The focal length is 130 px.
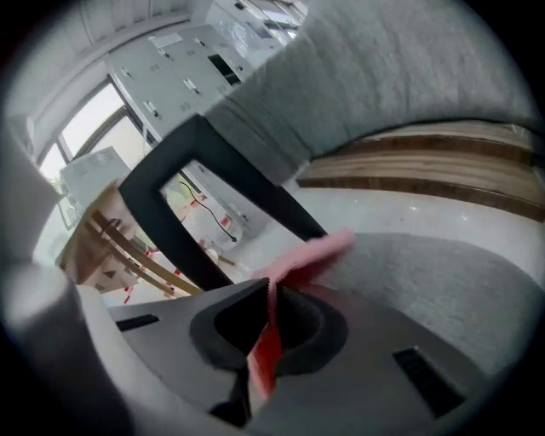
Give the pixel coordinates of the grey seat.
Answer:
[451,281]

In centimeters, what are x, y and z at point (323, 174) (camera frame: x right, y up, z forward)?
(38.2, 31.1, 90.6)

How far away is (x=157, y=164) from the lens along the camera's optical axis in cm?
9.4

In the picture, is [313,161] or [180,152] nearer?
[180,152]

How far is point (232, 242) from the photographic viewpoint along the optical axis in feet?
3.48

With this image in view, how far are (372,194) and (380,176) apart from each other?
11.1cm

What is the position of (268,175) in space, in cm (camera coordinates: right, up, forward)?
(-0.4, 4.3, 13.3)

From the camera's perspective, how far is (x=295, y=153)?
0.413 feet

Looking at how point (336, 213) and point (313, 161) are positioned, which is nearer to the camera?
point (336, 213)

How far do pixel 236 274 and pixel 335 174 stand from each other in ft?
3.18

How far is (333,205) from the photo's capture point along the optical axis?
2.479 feet

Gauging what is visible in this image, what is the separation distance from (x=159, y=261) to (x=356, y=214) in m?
1.40

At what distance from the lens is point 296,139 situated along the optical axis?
0.12m

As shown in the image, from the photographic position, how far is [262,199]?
14.6cm

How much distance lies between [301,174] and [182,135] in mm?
1112

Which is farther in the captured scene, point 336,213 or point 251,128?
point 336,213

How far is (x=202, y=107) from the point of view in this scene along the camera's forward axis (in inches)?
23.90

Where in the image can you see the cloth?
[311, 254]

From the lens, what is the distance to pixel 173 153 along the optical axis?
0.315ft
